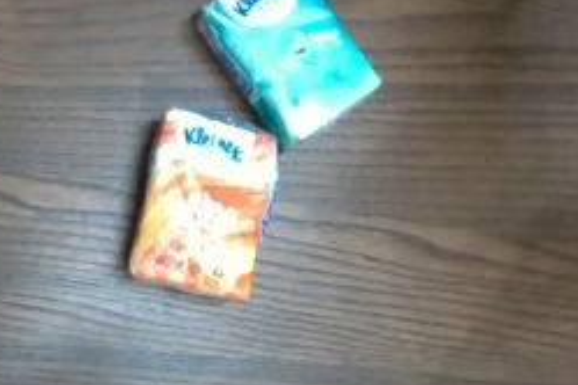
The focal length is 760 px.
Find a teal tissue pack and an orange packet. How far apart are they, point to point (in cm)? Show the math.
Teal tissue pack: at (272, 31), depth ≈ 33.8 cm
Orange packet: at (212, 182), depth ≈ 31.9 cm
Offset in the image plane ≈ 7.4 cm
Depth offset = 33.8 - 31.9 = 1.9 cm
Total distance = sqrt(offset in the image plane^2 + depth offset^2) = sqrt(7.4^2 + 1.9^2) = 7.6 cm
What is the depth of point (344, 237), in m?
0.36
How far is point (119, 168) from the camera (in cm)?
34.3
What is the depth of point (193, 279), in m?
0.32
